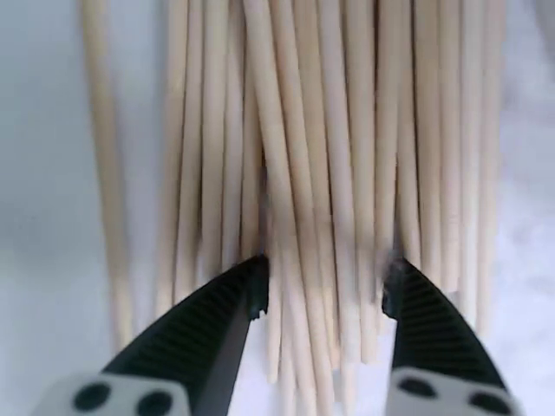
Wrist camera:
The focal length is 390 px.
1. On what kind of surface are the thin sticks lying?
A pale, whitish surface
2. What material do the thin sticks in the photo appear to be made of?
The thin sticks appear to be made of pale wood or bamboo.
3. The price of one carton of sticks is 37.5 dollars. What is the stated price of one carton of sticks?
37.5 dollars
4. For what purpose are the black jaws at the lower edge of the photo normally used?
Gripping and holding objects
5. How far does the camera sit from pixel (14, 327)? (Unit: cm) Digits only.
15.7
